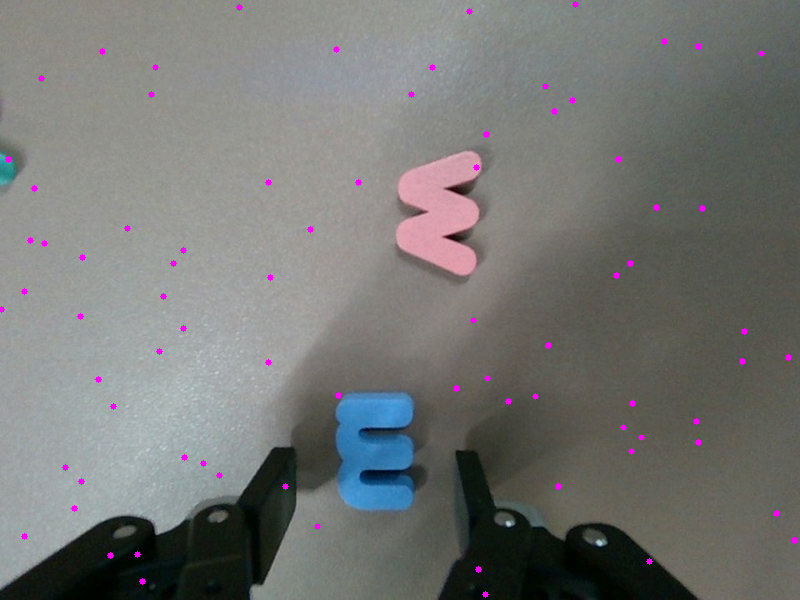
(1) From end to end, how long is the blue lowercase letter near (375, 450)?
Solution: about 38 mm
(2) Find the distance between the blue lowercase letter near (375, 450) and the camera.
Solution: about 152 mm
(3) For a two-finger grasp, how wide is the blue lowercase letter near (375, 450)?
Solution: about 24 mm
